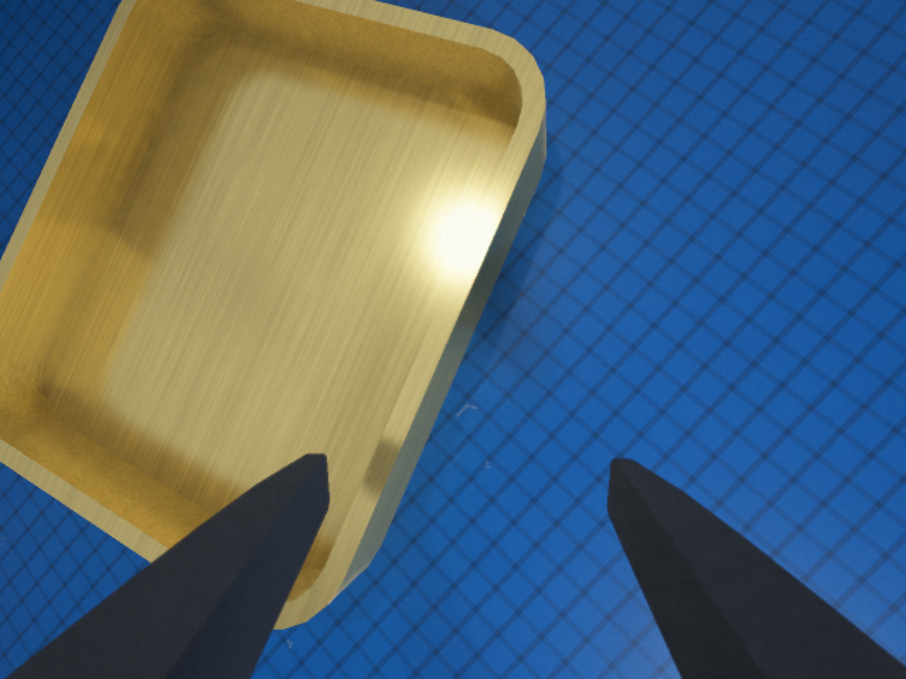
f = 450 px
Along the gripper's pointing direction, would the tray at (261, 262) lie beyond a 10 centimeters advance? no
how much do i slide the jaws over and up or down so they're lined up on the tray Before approaching the tray, the arm must first move 8.6 centimeters left and 5.2 centimeters up.
how far do I still have to push forward to be even with the spot at (591, 81) Along the gripper's pointing direction, the spot at (591, 81) lies ahead of the fingertips by 8.2 centimeters.
In the approach direction, what's the distance between the fingertips and the spot at (725, 347)? The axial distance from the jaws to the spot at (725, 347) is 4.1 centimeters.
Calculate the gripper-frame translation, excluding approach, that aligns the gripper with the spot at (725, 347). Centering the claw on the spot at (725, 347) means moving it 8.6 centimeters right and 2.7 centimeters up.
How far are the tips of the gripper jaws from the spot at (784, 197)? From the end effector fingertips to the spot at (784, 197) it is 14.1 centimeters.
Does reaching the spot at (591, 81) mean moving the hand left or right? In this image, the spot at (591, 81) sits on the gripper's right.
